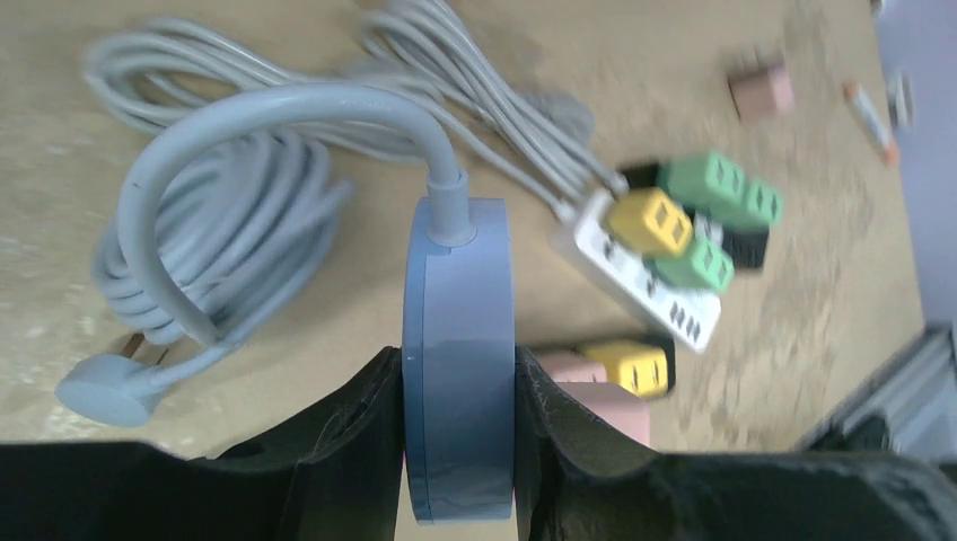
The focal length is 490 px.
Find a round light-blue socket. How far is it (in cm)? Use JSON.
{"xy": [459, 290], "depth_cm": 12.2}
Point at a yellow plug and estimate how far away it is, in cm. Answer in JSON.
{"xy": [635, 361], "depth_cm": 29.6}
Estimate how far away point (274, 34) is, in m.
0.270
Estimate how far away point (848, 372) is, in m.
0.550
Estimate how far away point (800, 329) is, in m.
0.505
